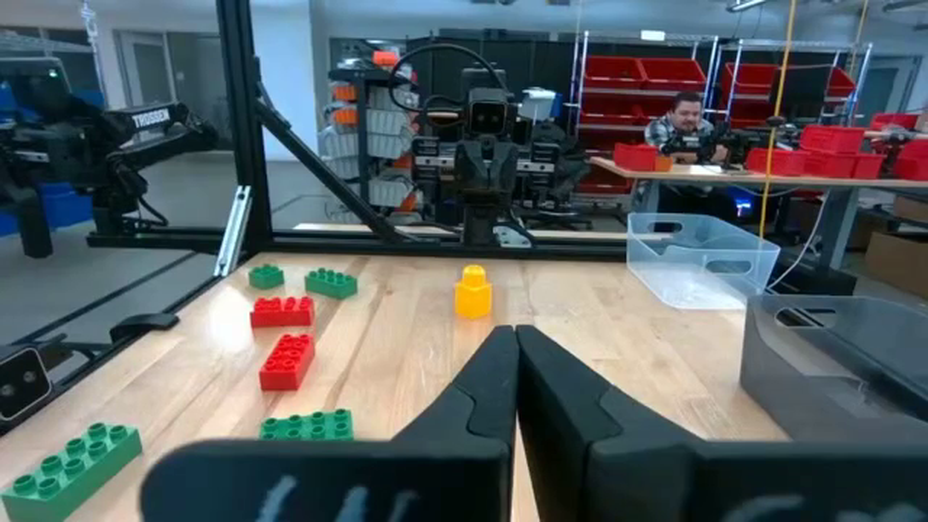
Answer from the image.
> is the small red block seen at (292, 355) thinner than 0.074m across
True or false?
True
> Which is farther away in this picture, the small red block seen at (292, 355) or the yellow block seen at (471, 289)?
The yellow block
